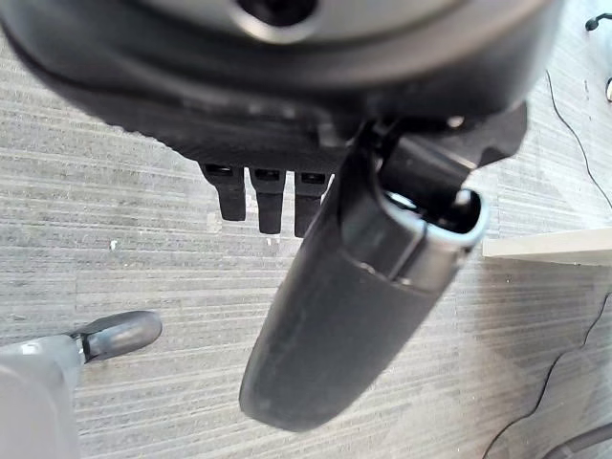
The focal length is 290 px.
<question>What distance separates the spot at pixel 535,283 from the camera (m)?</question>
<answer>1.074 m</answer>
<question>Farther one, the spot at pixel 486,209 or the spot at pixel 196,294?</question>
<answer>the spot at pixel 196,294</answer>
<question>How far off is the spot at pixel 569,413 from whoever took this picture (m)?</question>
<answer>1.074 m</answer>
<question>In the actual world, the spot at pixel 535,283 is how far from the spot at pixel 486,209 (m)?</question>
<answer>1.281 m</answer>
